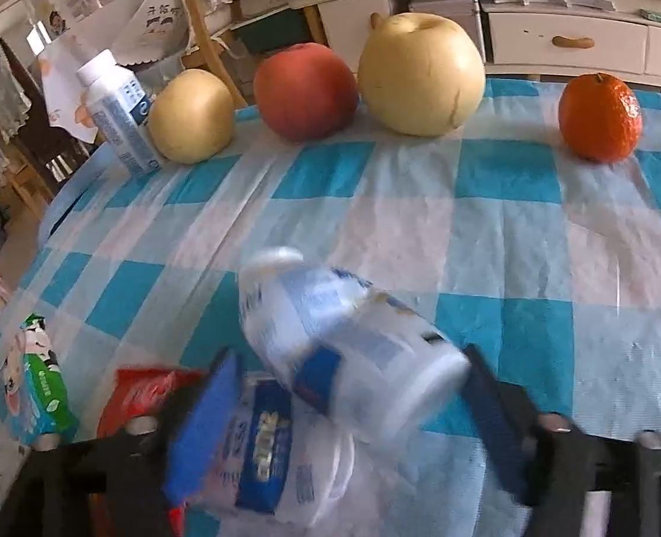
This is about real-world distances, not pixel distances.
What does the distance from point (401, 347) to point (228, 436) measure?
6.4cm

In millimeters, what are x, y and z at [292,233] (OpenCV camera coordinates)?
(-21, -19, 193)

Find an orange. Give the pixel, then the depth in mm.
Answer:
(600, 116), 134 mm

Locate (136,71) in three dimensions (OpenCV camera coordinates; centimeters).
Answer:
(-77.9, -75.9, 112.1)

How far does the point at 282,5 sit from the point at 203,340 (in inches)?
53.21

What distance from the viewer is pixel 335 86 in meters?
0.22

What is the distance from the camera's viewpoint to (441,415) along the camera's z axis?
11.1cm

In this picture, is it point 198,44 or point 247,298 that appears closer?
point 247,298

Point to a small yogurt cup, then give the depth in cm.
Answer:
(269,450), 10.1 cm

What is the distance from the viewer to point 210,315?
0.17m

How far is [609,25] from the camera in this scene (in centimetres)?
65.7

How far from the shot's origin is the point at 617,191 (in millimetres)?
139

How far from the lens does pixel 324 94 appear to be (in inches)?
8.65

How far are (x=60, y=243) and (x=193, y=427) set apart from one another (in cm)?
35.3

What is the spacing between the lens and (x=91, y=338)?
0.639 feet

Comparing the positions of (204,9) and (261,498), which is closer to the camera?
(261,498)

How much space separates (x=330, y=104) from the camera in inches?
8.88

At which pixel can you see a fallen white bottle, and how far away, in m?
(351, 339), 0.097 m

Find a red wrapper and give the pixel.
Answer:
(138,392)

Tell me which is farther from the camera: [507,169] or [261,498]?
[507,169]

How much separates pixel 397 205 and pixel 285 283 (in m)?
0.09
